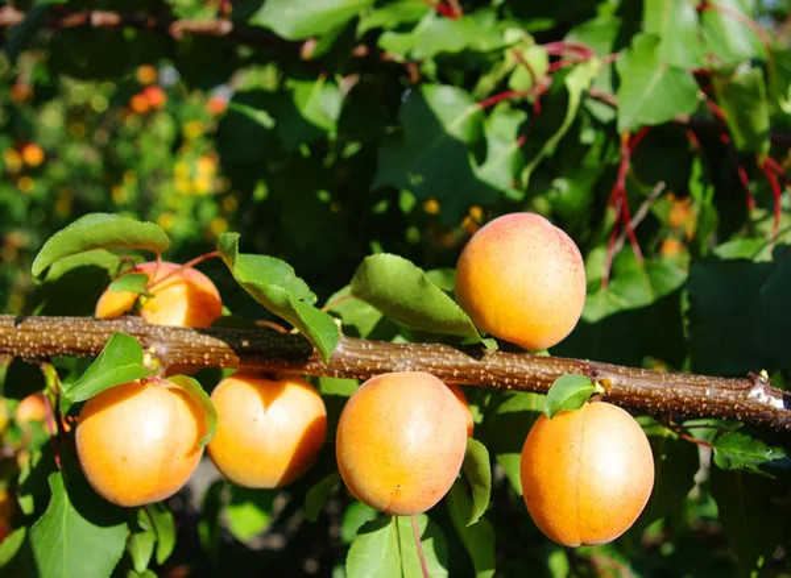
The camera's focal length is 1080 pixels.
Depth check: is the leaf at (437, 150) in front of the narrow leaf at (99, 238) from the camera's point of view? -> no
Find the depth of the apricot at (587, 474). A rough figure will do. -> 33 centimetres
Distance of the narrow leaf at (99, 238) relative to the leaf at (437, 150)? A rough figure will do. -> 17 centimetres
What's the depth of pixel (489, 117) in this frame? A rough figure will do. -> 50 centimetres
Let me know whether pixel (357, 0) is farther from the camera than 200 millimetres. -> yes
